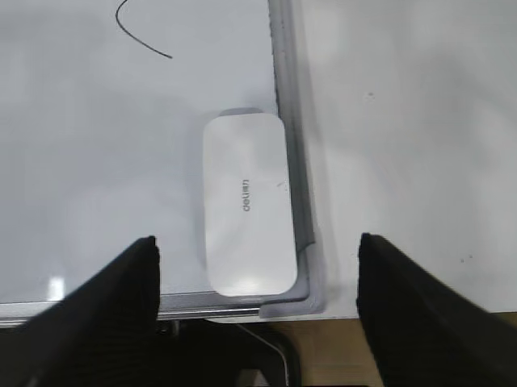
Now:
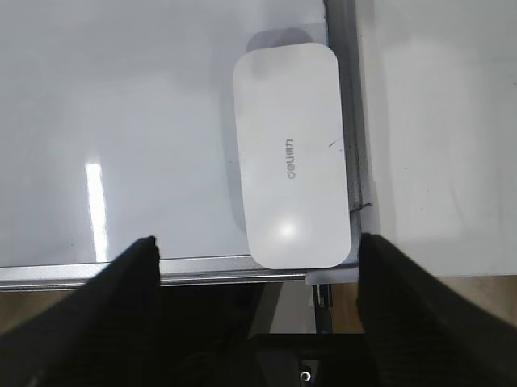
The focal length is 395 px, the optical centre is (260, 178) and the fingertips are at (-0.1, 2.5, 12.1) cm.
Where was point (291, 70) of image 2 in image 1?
[248, 130]
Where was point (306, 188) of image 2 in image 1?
[258, 220]
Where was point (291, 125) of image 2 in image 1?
[247, 170]
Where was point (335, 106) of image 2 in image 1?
[282, 156]
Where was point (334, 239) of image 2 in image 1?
[282, 266]
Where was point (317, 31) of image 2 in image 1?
[269, 109]
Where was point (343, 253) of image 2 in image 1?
[291, 278]
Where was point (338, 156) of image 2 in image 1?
[284, 194]
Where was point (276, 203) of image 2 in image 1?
[233, 234]
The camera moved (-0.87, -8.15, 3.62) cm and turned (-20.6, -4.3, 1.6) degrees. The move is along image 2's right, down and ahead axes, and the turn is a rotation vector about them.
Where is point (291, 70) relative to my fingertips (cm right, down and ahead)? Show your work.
In image 1: (248, 130)
Lens distortion: small
Without the rotation = (248, 130) rotated by (20.6, 4.3, -1.6) degrees = (275, -28)
Parallax in y = -28 - 70 = -98 px
Pixels from centre = -28 - 178 = -206 px
Depth = (focal length · move down - pixels from centre · move ahead) / parallax = (395 · (-8.15) - (-206) · 3.62) / (-98) = (-3219.25 - (-745.72)) / (-98) = -2473.53 / (-98) = 25.2 cm
Right of the camera = (x - centre x) · depth / focal length = (291 - 260) · 25.2 / 395 = 2.0 cm
Down from the camera = (y - centre y) · depth / focal length = (70 - 178) · 25.2 / 395 = -6.9 cm
Offset = (right, down, depth) - fingertips = (2.0, -6.9, 25.2) - (-0.1, 2.5, 12.1) = (2.1, -9.4, 13.1) cm
Is that point where the fingertips would close? no
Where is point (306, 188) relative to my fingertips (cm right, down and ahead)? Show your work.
In image 1: (258, 220)
Lens distortion: small
Without the rotation = (258, 220) rotated by (20.6, 4.3, -1.6) degrees = (288, 75)
Parallax in y = 75 - 188 = -113 px
Pixels from centre = 75 - 178 = -103 px
Depth = (focal length · move down - pixels from centre · move ahead) / parallax = (395 · (-8.15) - (-103) · 3.62) / (-113) = (-3219.25 - (-372.86)) / (-113) = -2846.39 / (-113) = 25.2 cm
Right of the camera = (x - centre x) · depth / focal length = (306 - 260) · 25.2 / 395 = 2.9 cm
Down from the camera = (y - centre y) · depth / focal length = (188 - 178) · 25.2 / 395 = 0.6 cm
Offset = (right, down, depth) - fingertips = (2.9, 0.6, 25.2) - (-0.1, 2.5, 12.1) = (3.0, -1.9, 13.1) cm
Is that point where the fingertips would close? no
